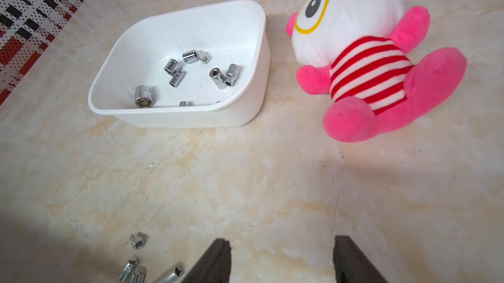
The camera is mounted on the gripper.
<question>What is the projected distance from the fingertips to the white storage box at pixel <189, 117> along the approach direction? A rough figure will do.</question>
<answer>Approximately 16 cm.</answer>
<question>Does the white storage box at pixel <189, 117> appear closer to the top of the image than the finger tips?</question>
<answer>Yes.</answer>
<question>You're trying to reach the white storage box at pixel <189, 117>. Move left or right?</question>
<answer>The answer is left.</answer>
